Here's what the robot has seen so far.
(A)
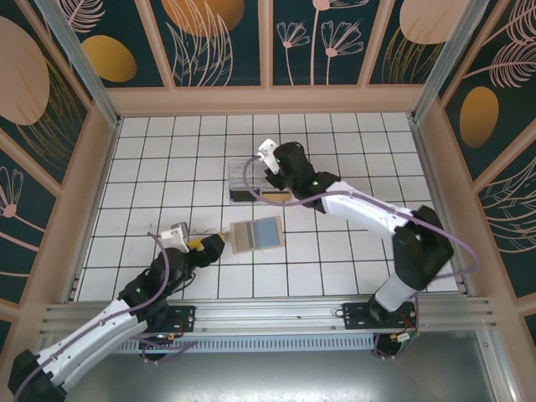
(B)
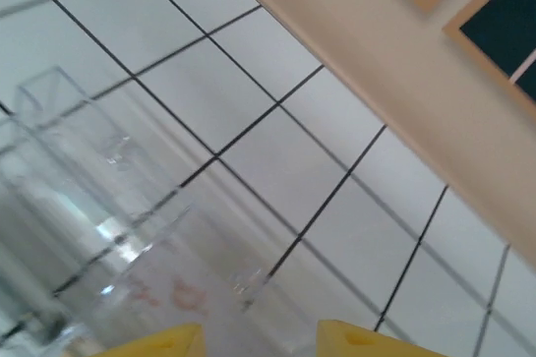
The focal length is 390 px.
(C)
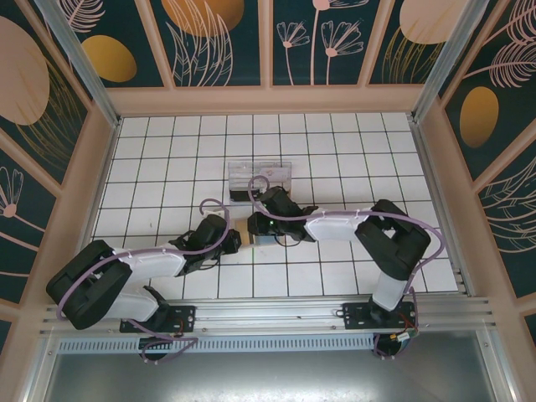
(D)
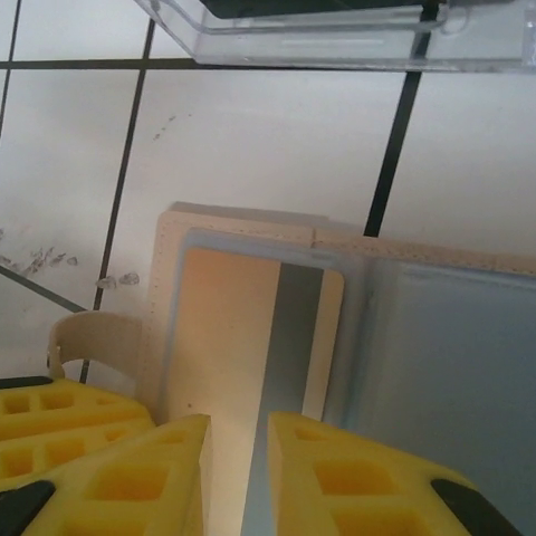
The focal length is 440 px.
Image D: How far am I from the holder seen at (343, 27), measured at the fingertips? 10.7 centimeters
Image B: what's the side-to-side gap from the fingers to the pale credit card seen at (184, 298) Left by 3.6 centimeters
